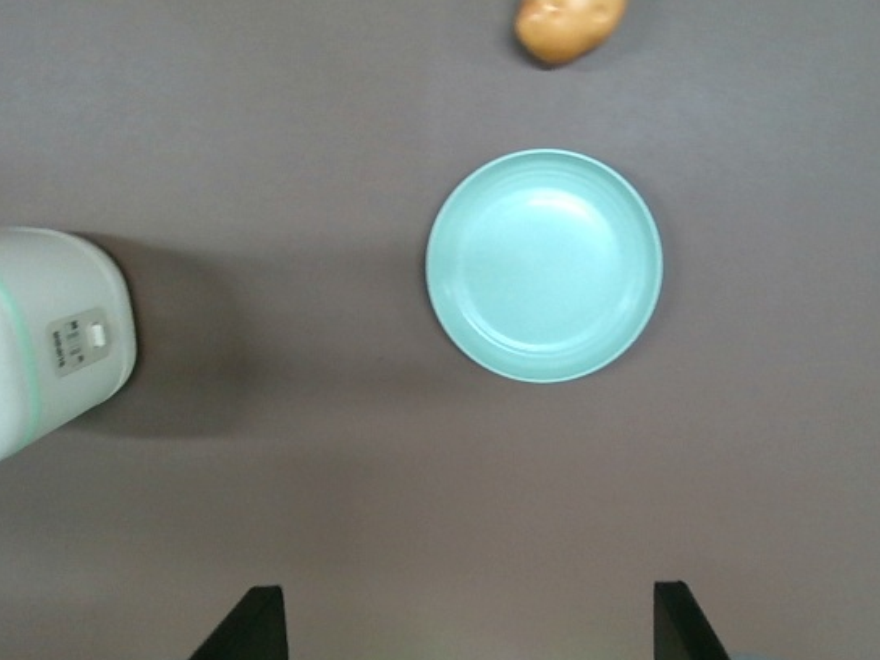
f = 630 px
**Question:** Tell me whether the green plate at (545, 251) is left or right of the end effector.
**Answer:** Right

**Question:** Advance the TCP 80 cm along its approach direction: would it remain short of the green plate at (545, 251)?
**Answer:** No

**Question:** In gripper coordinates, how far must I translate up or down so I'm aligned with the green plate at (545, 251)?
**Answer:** Up 9.8 cm

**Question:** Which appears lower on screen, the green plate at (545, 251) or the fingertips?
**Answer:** The fingertips

